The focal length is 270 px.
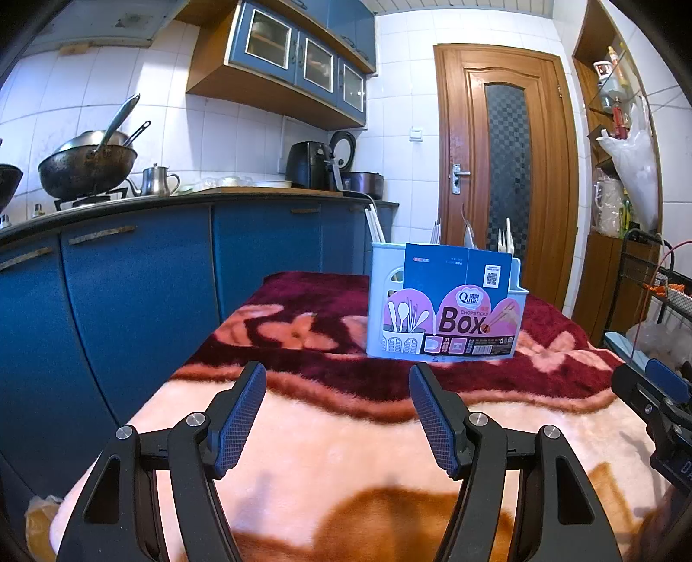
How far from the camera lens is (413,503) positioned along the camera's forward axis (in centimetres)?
11.6

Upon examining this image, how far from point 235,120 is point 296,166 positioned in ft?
1.348

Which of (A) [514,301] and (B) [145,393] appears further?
(B) [145,393]

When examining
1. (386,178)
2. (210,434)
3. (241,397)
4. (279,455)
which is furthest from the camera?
(386,178)

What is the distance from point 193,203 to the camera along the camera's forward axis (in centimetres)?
52.4

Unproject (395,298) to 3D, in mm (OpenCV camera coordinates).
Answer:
(55, 3, 260)

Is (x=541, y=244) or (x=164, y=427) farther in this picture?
(x=541, y=244)

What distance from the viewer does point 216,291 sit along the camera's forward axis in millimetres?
645

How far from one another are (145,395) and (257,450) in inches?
21.56

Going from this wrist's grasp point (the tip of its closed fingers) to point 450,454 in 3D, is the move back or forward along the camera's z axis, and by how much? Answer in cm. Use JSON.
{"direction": "back", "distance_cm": 6.6}

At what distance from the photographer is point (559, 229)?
108.9 cm

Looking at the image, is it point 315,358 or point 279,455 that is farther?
point 315,358

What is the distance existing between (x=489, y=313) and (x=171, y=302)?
0.615 meters

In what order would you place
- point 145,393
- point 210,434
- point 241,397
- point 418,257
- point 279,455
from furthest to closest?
point 145,393, point 418,257, point 279,455, point 241,397, point 210,434

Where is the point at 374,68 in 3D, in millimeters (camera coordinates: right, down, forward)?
(229, -1526, 1300)

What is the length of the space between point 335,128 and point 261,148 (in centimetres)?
62.1

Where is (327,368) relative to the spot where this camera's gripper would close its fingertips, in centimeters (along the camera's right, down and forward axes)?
(-1.2, 3.5, 11.9)

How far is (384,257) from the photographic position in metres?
0.260

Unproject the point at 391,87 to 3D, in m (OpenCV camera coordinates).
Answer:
(0.336, -1.367, 1.334)

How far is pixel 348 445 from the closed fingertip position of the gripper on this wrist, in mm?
75

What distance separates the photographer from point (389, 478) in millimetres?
136

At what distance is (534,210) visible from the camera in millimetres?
1149

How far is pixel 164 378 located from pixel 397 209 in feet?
4.967

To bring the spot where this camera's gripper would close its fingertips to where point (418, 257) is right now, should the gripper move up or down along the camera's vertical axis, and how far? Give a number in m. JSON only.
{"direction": "up", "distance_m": 0.072}

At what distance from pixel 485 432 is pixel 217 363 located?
0.823ft

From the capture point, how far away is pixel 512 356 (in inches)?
10.75

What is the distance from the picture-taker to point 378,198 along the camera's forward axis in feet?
4.913
